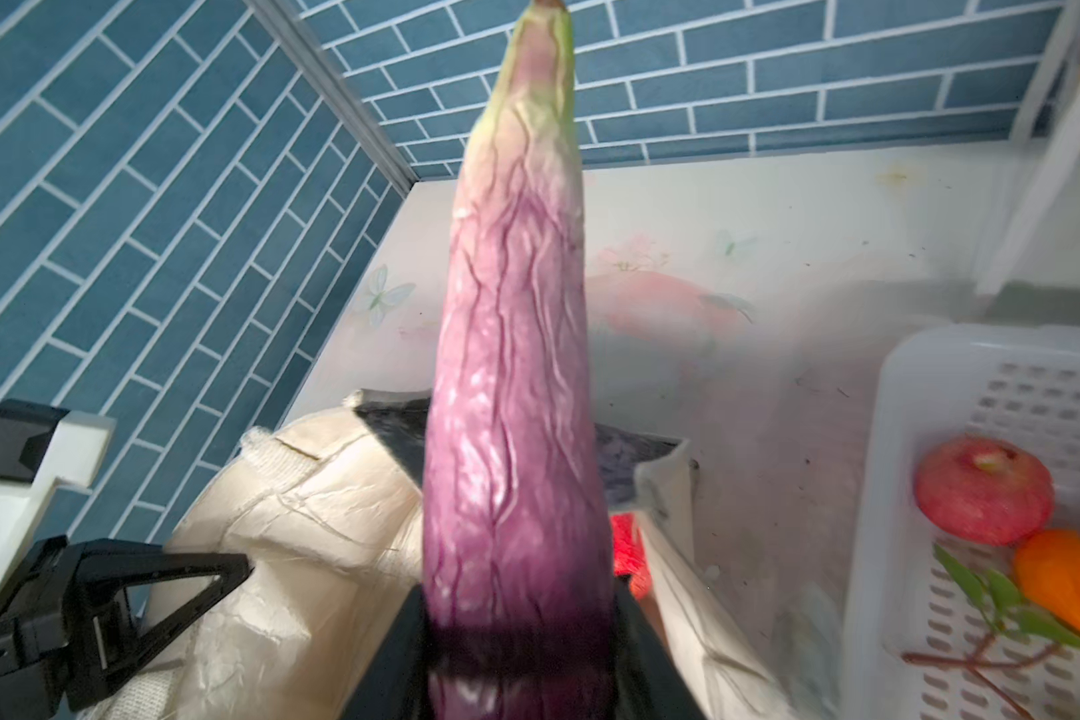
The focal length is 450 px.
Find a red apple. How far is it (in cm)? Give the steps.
Position in the image: (983, 486)
Edges: (971, 540), (996, 440)
Size in the image = sqrt((996 - 971)**2 + (540 - 440)**2) = 103 px
Real size ~ 5.7 cm
Depth = focal length * real size / size in the image = 450 * 5.7 / 103 = 24.9 cm
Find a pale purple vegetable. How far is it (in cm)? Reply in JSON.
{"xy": [517, 541], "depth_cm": 7.0}
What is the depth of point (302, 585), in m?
0.299
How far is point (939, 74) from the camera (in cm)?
39.1
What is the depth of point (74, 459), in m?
0.221
